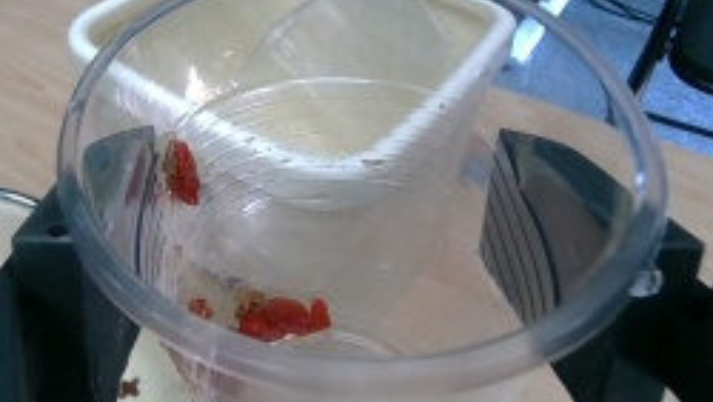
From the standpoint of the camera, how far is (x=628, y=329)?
8.1cm

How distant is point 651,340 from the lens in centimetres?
8.2

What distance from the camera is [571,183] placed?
95mm

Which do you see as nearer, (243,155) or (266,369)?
(266,369)

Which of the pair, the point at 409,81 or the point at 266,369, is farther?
the point at 409,81

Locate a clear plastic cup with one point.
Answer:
(372, 220)

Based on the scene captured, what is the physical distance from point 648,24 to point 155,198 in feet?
6.148

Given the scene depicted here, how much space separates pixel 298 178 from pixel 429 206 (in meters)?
0.031

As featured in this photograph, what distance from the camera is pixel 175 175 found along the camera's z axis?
0.379ft

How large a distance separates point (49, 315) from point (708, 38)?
984mm

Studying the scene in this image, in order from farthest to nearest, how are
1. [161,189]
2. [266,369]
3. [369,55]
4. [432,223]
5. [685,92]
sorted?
1. [685,92]
2. [432,223]
3. [369,55]
4. [161,189]
5. [266,369]

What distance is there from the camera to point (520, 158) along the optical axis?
11.1 centimetres

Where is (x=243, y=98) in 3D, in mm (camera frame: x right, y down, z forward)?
(-24, -21, 127)

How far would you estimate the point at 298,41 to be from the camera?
0.126 metres

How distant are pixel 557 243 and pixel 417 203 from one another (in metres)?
0.054

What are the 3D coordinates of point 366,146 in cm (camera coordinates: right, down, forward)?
(0.2, -1.2, 14.2)

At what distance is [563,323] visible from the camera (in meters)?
0.066

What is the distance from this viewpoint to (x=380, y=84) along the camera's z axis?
0.133 metres
